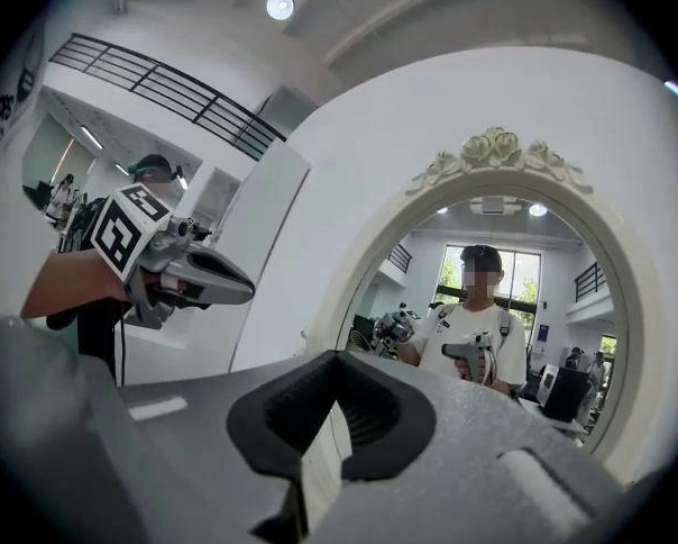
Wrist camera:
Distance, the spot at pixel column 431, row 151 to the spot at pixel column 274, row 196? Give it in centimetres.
I get 74.9 cm.

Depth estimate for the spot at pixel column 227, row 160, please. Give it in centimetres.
The camera is 231.1 cm from the spot at pixel column 227, row 160.

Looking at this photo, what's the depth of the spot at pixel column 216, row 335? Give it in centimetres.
I'd say 70.5 cm.

